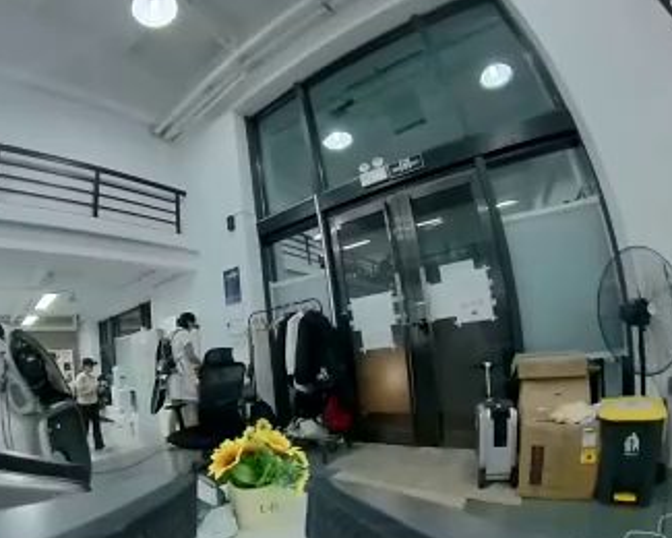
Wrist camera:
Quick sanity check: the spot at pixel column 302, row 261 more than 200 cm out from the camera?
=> Yep
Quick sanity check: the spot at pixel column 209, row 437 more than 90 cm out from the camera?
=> Yep
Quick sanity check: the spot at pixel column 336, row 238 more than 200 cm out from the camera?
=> Yep
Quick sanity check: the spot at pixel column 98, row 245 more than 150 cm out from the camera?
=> Yep
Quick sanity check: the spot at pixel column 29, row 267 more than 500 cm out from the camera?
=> Nope
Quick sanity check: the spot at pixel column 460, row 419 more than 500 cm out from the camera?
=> Nope
